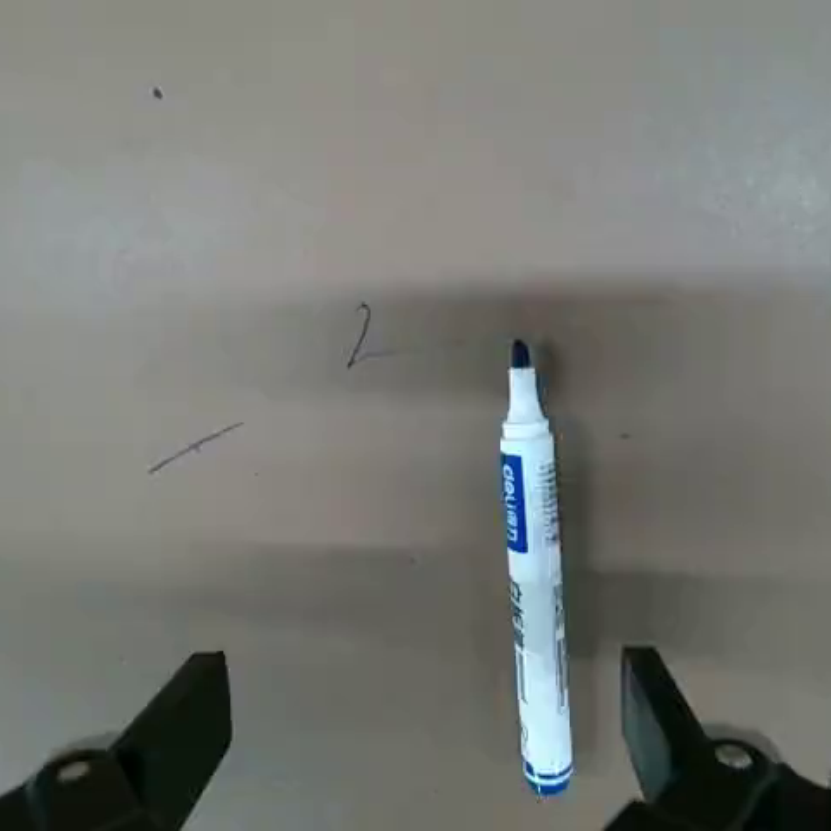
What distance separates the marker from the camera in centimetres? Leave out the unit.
17.5
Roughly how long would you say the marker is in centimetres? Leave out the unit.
12.8
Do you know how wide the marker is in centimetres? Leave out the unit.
1.4
